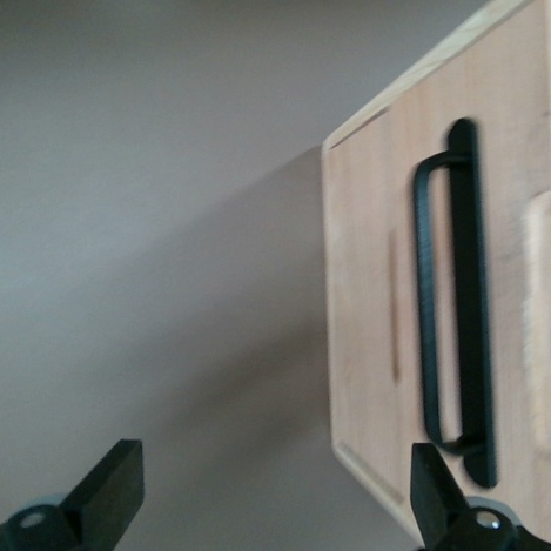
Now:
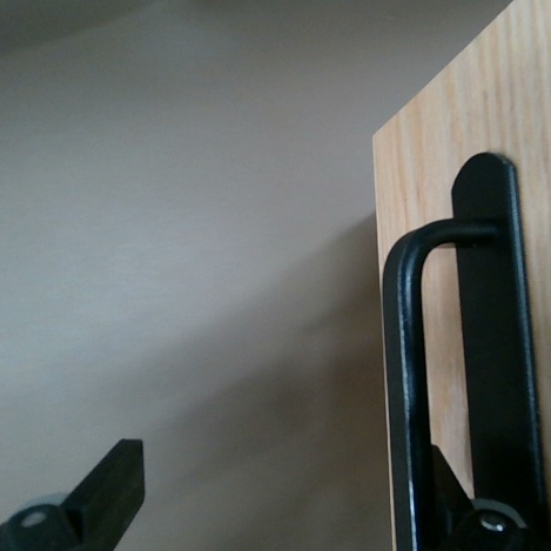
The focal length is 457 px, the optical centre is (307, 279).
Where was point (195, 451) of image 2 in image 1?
[154, 330]
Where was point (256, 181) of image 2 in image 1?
[204, 116]
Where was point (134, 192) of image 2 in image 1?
[102, 120]
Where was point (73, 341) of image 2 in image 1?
[54, 240]
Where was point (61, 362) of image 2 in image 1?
[45, 256]
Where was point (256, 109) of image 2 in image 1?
[204, 55]
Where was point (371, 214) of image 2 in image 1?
[300, 147]
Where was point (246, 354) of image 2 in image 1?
[195, 256]
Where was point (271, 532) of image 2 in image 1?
[215, 395]
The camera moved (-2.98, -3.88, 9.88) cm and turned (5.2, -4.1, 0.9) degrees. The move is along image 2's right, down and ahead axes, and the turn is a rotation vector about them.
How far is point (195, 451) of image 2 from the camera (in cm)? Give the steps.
Match in image 1: (154, 330)
Lens distortion: small
Without the rotation = (154, 330) rotated by (-5.2, 4.1, -0.9) degrees = (189, 373)
Parallax in y = 373 - 451 = -78 px
Pixels from centre = 373 - 279 = 94 px
Depth = (focal length · move down - pixels from centre · move ahead) / parallax = (457 · (-3.88) - 94 · 9.88) / (-78) = (-1773.16 - 928.72) / (-78) = -2701.88 / (-78) = 34.6 cm
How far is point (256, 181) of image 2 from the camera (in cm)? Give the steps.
Match in image 1: (204, 116)
Lens distortion: small
Without the rotation = (204, 116) rotated by (-5.2, 4.1, -0.9) degrees = (238, 165)
Parallax in x = 238 - 256 = -18 px
Pixels from centre = 238 - 307 = -69 px
Depth = (focal length · move right - pixels from centre · move ahead) / parallax = (457 · (-2.98) - (-69) · 9.88) / (-18) = (-1361.86 - (-681.72)) / (-18) = -680.14 / (-18) = 37.8 cm
